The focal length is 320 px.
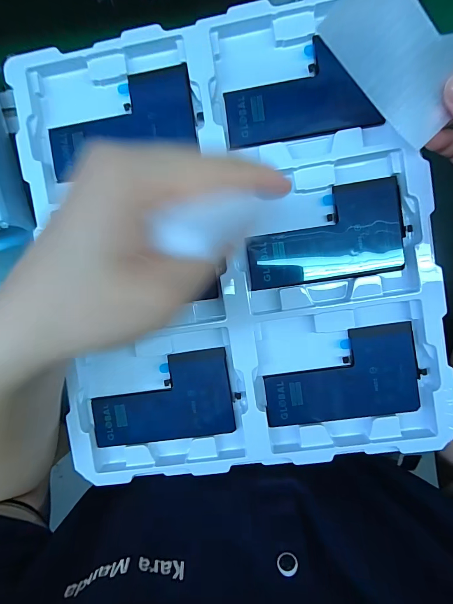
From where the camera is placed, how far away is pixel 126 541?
0.656 feet

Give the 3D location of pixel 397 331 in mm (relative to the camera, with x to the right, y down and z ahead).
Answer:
(123, 21, 233)

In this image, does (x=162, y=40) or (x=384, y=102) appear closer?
(x=384, y=102)

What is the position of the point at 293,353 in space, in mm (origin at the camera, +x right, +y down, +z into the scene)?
(50, 39, 242)

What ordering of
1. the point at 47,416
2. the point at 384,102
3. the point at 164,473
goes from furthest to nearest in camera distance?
the point at 164,473, the point at 47,416, the point at 384,102

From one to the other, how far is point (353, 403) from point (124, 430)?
17.4 cm

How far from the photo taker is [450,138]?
0.207m

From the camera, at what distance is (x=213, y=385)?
242 mm

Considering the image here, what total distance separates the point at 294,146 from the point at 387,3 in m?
0.084

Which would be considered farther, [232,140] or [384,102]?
[232,140]

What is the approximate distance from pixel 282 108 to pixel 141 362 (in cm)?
21.1

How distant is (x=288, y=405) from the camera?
0.782 ft

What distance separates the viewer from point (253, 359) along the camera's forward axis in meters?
0.232

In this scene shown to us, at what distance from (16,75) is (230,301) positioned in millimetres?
222

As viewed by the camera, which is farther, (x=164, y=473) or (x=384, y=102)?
(x=164, y=473)

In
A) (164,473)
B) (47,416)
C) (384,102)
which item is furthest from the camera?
(164,473)

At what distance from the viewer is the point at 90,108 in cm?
23.8

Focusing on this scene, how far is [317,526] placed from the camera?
20.6 centimetres

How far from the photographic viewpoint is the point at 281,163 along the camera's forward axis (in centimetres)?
22.7

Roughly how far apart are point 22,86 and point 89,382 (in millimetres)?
223

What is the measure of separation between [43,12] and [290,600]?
0.918 m

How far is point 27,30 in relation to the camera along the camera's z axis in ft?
2.009

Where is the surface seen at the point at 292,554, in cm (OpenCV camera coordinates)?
(3.9, 14.8, 18.8)
